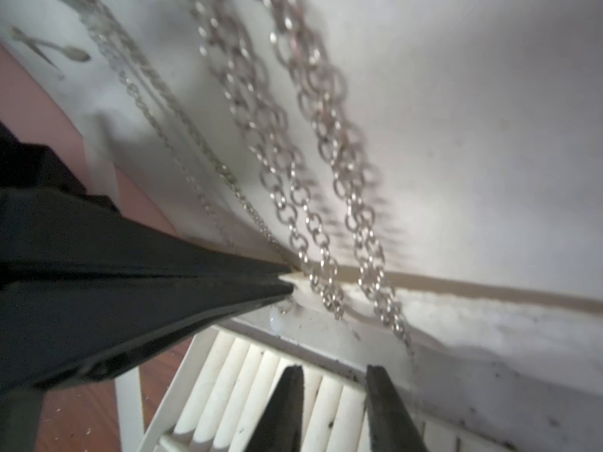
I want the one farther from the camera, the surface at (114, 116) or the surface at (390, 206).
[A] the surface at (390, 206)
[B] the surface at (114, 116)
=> B
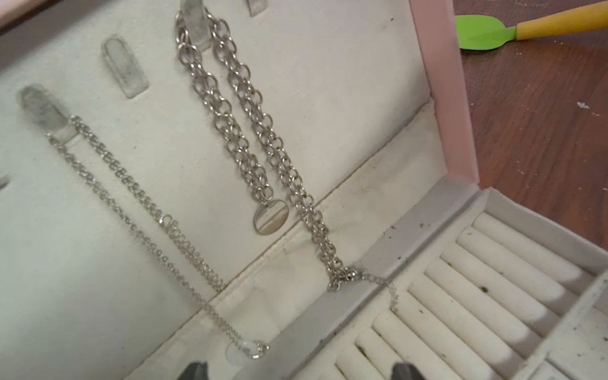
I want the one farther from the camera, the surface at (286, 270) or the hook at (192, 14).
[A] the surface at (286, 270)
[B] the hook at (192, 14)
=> A
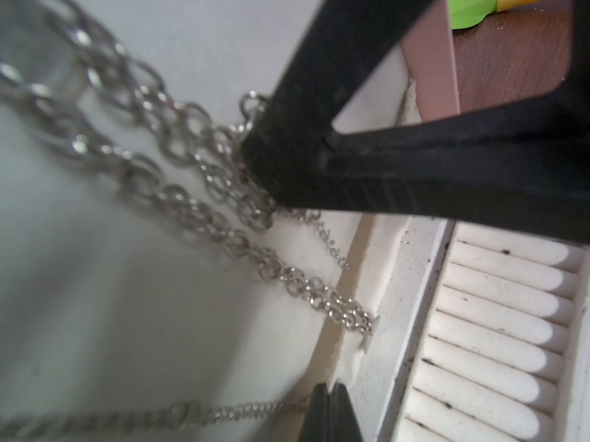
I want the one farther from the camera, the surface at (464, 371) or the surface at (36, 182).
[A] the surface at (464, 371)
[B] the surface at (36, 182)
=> A
